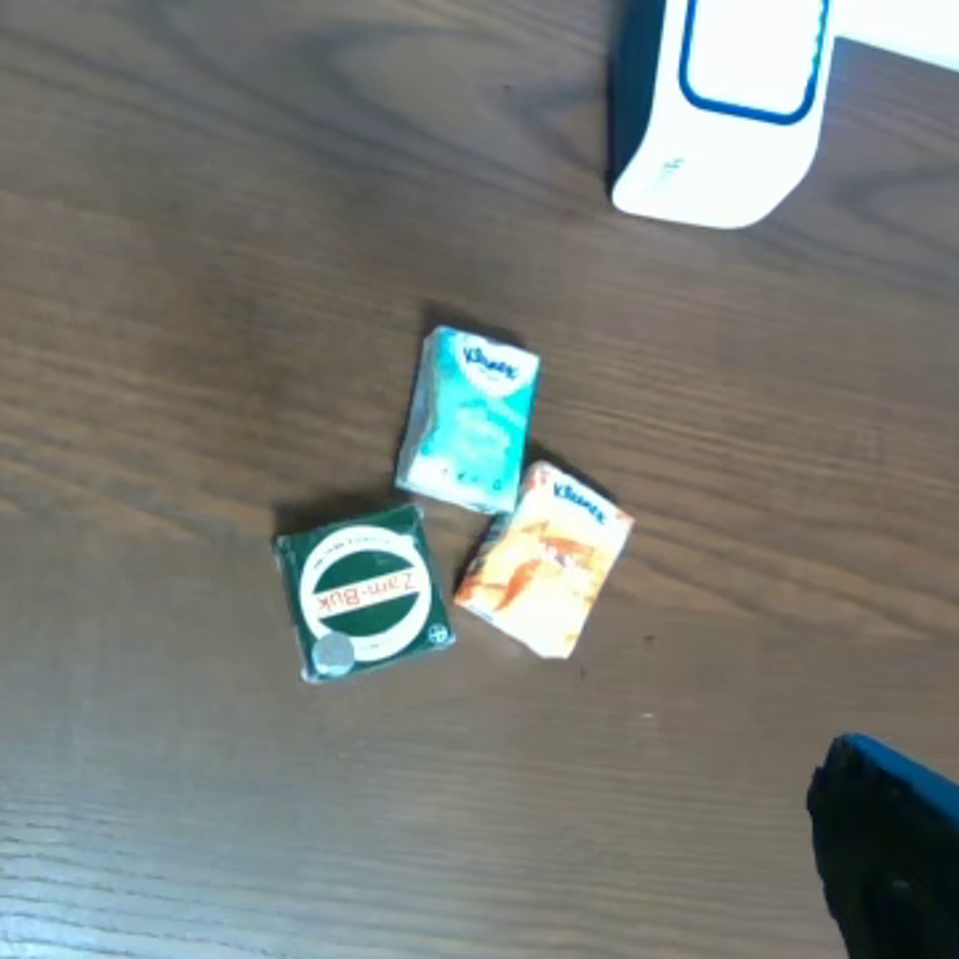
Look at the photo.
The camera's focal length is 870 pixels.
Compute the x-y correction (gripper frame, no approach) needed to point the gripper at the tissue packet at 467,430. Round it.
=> right by 1 in; down by 3 in
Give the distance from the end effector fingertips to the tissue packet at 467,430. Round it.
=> 11 in
